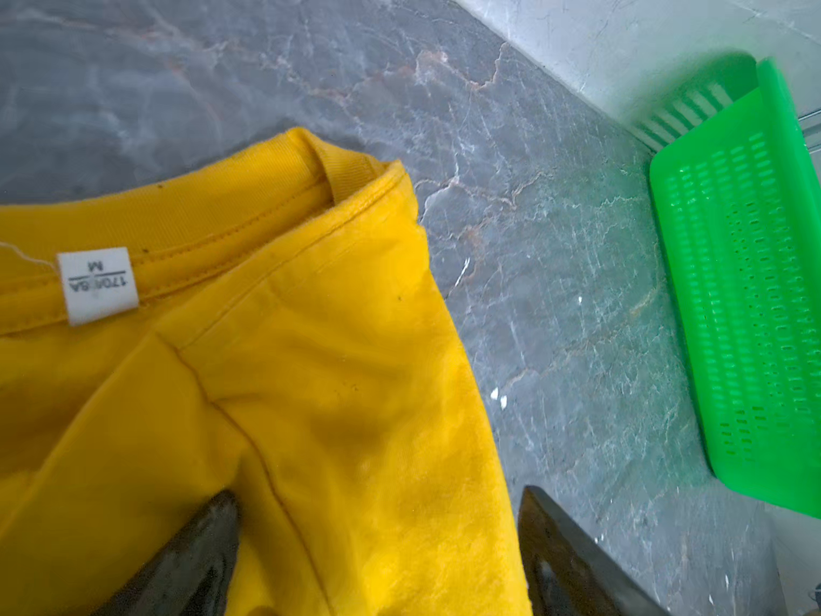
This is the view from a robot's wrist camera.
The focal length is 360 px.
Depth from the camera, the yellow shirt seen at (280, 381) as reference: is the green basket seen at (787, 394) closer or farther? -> farther
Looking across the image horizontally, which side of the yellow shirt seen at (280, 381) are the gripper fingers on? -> right
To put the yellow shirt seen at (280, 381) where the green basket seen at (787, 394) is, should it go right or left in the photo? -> right
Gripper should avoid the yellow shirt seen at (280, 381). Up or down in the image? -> down
